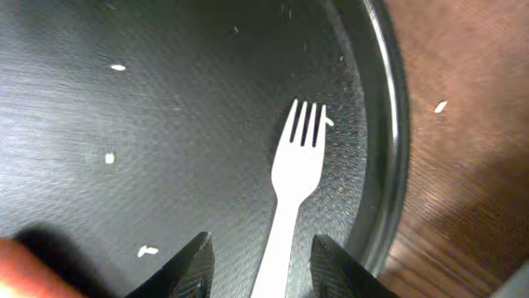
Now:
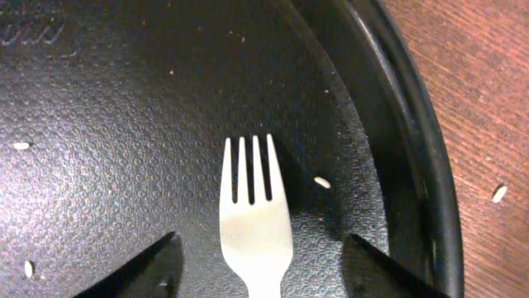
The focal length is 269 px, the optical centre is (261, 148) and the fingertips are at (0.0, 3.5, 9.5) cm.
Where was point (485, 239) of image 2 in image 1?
[428, 139]
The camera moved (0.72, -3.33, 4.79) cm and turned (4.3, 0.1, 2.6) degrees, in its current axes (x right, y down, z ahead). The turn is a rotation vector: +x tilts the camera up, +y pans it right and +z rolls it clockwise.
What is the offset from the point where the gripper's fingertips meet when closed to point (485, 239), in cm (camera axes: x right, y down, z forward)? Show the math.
Same point in image 1: (428, 139)
Lens distortion: small
Corrected for the turn = (428, 139) rotated by (-4.3, -0.1, -2.6) degrees = (427, 152)
Shift in y = 152 - 239 = -87 px
Pixels from centre = 152 - 148 = 4 px
Depth = (focal length * move down - pixels from centre * move ahead) / shift = (269 * (-3.33) - 4 * 4.79) / (-87) = (-895.77 - 19.16) / (-87) = -914.93 / (-87) = 10.5 cm
Right of the camera = (x - centre x) * depth / focal length = (485 - 261) * 10.5 / 269 = 8.7 cm
Down from the camera = (y - centre y) * depth / focal length = (239 - 148) * 10.5 / 269 = 3.6 cm
From the fingertips = (right, down, depth) - fingertips = (8.7, 3.6, 10.5) - (0.0, 3.5, 9.5) = (8.7, 0.1, 1.0) cm
Between the fingers? no
